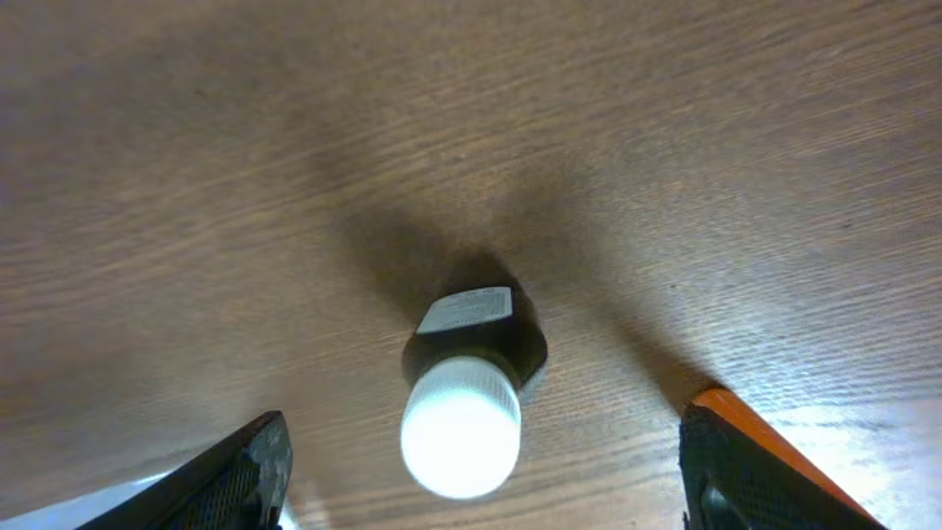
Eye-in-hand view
width of the white cap? Use centimeters. Return JSON.
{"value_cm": 2.9}
Tell me how far into the scene the white cap sits, measured from the camera. Use centimeters. Return JSON.
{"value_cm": 11.6}
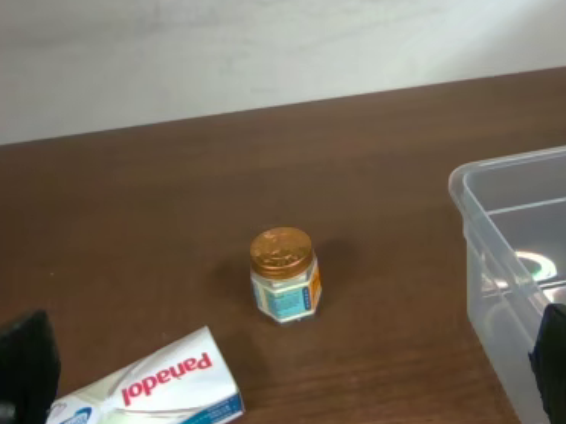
width of the jar? Use centimeters. Return JSON.
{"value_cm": 4.1}
Tell me how far into the scene the box at <171, 392> sits, measured from the camera. Use centimeters. Return JSON.
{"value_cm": 25.9}
